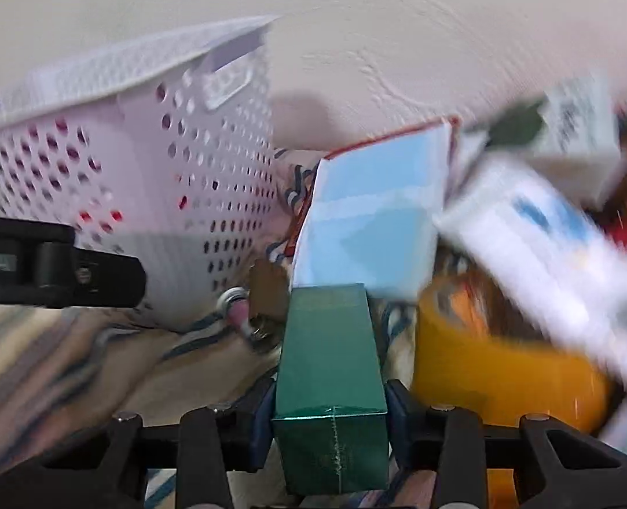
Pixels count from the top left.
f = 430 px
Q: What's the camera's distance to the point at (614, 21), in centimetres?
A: 25.3 centimetres
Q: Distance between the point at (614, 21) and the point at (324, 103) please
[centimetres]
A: 27.1 centimetres
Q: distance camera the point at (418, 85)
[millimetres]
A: 335 millimetres
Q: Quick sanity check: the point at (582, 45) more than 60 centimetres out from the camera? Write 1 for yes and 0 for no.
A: 0
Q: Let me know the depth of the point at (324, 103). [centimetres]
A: 37.0 centimetres
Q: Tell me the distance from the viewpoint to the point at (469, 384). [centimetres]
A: 10.8 centimetres
